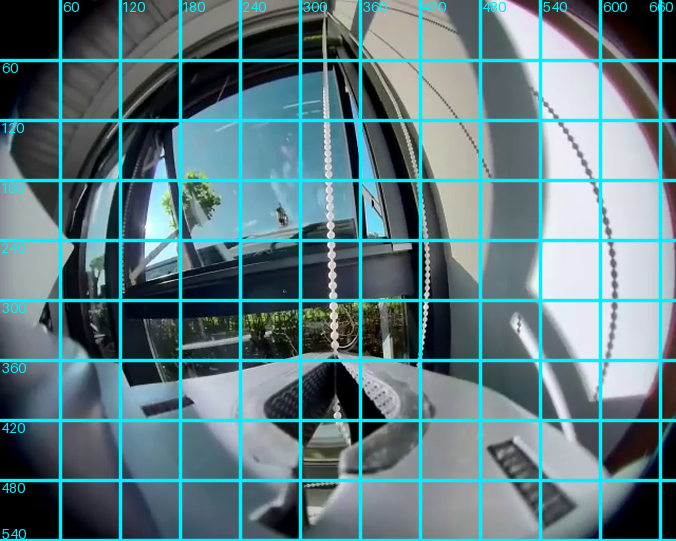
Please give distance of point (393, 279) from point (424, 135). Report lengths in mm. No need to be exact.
241 millimeters
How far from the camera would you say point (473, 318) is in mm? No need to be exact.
163 millimeters
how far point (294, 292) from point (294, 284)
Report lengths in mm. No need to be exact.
13 millimeters
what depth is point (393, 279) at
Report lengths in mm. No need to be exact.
256 millimeters
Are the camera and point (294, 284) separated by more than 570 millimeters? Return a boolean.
false
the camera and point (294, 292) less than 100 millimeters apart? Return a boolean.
false
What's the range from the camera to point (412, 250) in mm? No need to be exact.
246 millimeters
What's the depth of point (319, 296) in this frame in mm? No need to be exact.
259 millimeters
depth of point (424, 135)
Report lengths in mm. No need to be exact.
189 millimeters
